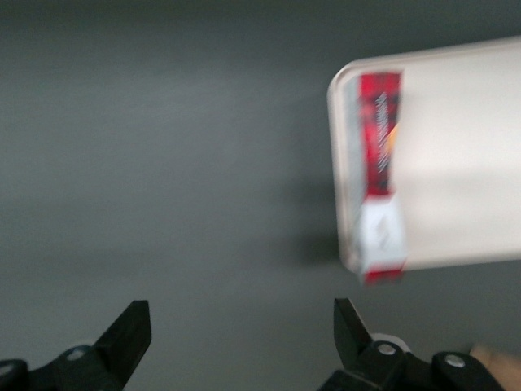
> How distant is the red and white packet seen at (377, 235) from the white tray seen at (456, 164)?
15.2 cm
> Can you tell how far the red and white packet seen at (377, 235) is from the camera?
37.3 cm
